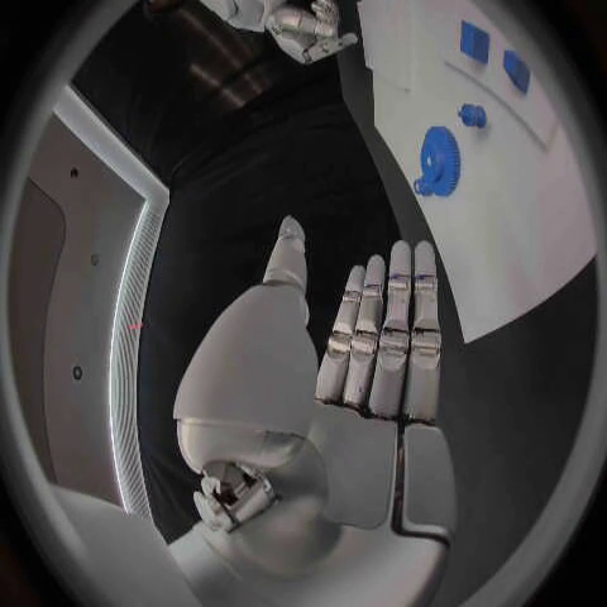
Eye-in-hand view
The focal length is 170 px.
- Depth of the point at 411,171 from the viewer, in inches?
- ~7.6 in
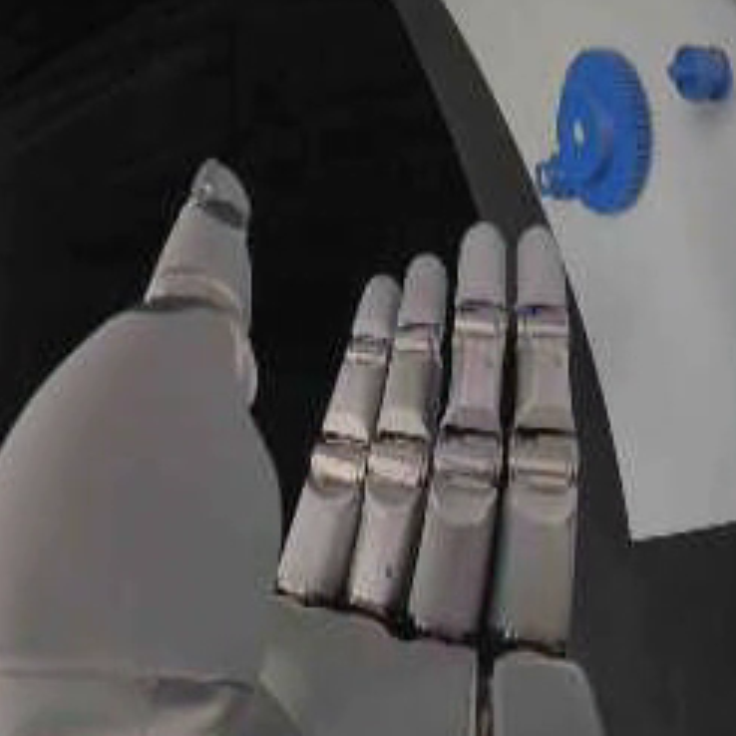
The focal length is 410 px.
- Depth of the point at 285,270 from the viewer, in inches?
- ~28.2 in
